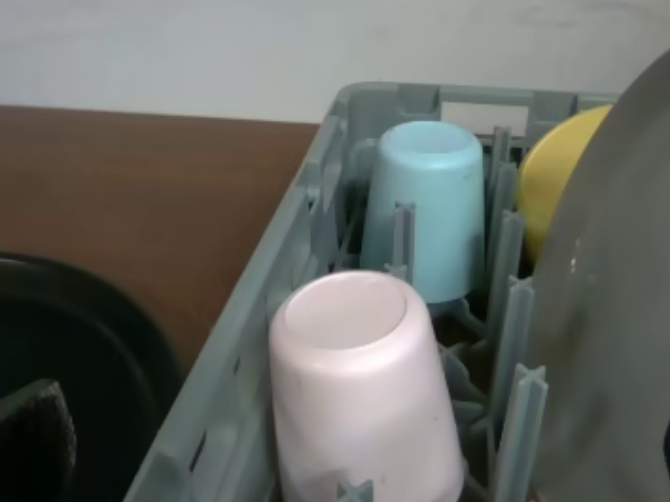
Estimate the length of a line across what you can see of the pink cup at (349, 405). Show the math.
Actual size ~ 6.2 cm
Edge pixels: (275, 413), (448, 395)
Apparent size = sqrt((448 - 275)**2 + (413 - 395)**2) = 174 px
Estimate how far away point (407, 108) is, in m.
0.444
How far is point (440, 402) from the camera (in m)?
0.221
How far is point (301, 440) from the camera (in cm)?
21.0
